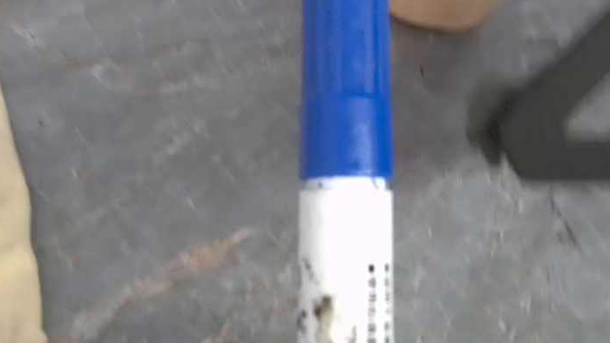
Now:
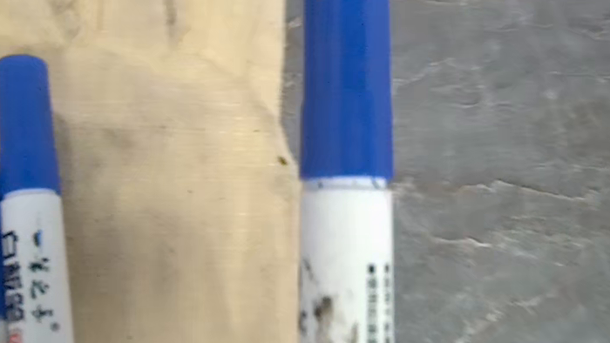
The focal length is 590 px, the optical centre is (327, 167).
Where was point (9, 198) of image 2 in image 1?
out of view
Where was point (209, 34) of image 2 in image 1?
out of view
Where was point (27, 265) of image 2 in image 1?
out of view
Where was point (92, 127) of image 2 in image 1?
out of view
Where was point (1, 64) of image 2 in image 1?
out of view
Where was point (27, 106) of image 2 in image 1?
out of view
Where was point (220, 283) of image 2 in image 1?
out of view
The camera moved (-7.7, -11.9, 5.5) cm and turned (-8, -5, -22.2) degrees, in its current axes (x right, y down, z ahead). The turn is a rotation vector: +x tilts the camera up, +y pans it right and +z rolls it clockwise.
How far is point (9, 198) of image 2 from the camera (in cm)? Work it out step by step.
Match in image 1: out of view, so can't triangulate
Depth by eye ≈ 14.4 cm
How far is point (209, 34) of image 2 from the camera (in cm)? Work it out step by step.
Match in image 1: out of view, so can't triangulate
Depth by eye ≈ 19.4 cm
